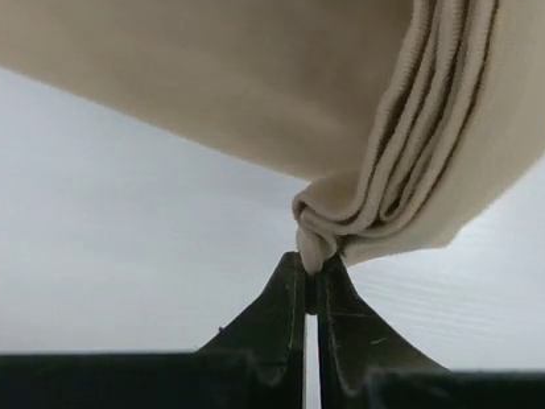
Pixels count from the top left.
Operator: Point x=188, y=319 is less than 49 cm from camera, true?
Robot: yes
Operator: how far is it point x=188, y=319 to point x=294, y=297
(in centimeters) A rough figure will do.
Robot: Somewhere around 18 cm.
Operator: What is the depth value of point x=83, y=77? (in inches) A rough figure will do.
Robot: 8 in from the camera.
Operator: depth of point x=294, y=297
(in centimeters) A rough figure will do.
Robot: 11 cm or so.
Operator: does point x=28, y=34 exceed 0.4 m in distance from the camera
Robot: no
